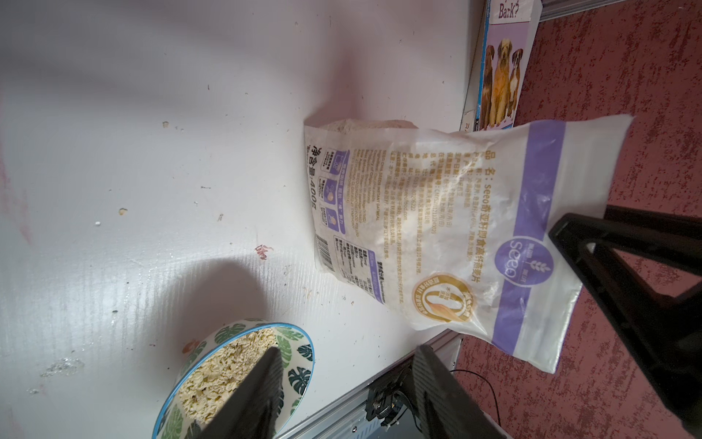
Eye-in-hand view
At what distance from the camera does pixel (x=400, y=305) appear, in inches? 8in
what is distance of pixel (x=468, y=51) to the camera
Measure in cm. 38cm
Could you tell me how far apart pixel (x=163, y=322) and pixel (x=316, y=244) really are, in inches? 6in
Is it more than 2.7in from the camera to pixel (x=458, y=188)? yes
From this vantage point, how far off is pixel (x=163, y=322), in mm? 190mm
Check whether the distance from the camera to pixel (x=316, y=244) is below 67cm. yes
